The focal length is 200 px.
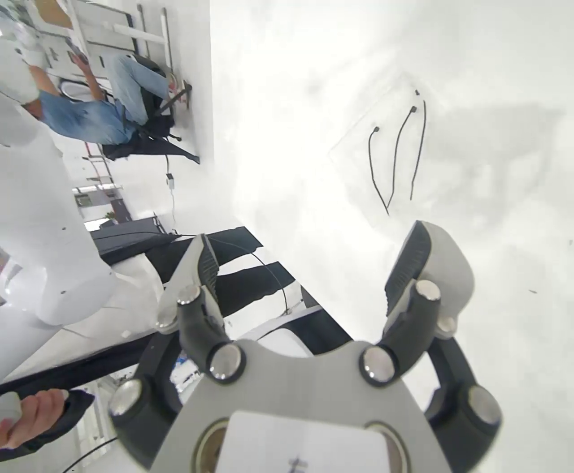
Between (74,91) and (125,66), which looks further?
(74,91)

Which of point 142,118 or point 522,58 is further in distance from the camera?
point 142,118

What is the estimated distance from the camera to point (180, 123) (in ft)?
7.47

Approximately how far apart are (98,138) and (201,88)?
0.95 m

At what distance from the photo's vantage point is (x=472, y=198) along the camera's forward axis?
0.17m

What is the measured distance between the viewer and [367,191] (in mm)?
228

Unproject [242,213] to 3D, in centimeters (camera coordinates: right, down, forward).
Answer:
(-13.8, -1.7, 44.7)

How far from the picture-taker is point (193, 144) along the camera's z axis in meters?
2.19

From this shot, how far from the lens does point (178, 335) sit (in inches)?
3.17

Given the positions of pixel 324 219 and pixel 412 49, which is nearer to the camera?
pixel 412 49

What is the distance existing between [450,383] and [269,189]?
1.067 ft

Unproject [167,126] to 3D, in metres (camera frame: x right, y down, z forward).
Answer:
(-1.444, -1.010, 2.109)

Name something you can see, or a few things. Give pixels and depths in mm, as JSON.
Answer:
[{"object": "white table", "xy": [493, 134], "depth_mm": 148}]

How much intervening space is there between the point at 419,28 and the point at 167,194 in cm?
413.9

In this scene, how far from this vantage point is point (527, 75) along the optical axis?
5.11 inches

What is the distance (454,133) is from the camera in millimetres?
163

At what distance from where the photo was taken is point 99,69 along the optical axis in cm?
210.0

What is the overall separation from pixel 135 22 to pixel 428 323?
3837 millimetres
